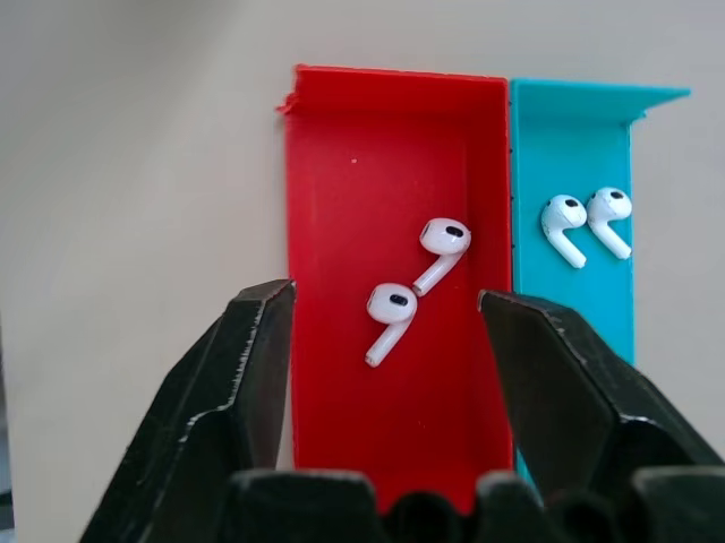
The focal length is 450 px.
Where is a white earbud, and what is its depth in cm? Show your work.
Position in the image: (564, 212)
Endpoints: (563, 195), (563, 256)
Apparent size = 256 - 195 = 61 px
True size ≈ 2.6 cm
Distance = focal length · true size / apparent size = 450 · 2.6 / 61 = 19.2 cm
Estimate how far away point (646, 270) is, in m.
0.20
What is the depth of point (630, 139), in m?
0.20
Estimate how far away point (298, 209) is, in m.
0.17
